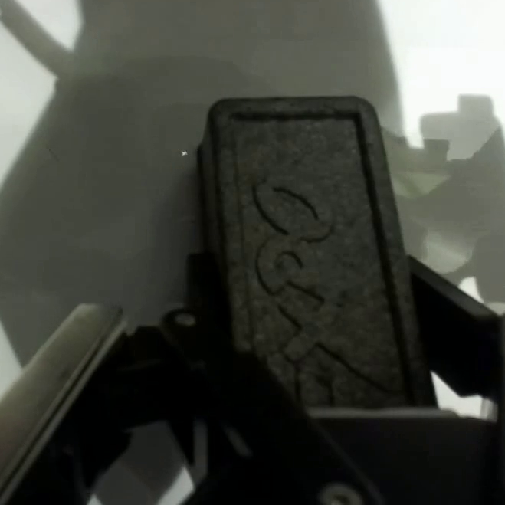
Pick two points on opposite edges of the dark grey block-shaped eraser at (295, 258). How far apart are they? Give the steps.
Actual size ≈ 4.6 cm
Edge pixels: (221, 273), (401, 237)
Apparent size = √((401 − 221)² + (273 − 237)²) = 184 px
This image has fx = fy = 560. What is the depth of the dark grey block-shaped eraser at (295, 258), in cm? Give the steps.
Depth = focal length × actual size / apparent size = 560 × 4.6 / 184 = 14.0 cm
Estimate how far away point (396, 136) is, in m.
0.193
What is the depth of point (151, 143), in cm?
19.5
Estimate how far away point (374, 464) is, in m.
0.074
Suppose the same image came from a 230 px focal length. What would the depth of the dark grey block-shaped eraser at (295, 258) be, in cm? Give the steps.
Depth = focal length × actual size / apparent size = 230 × 4.6 / 184 = 5.8 cm
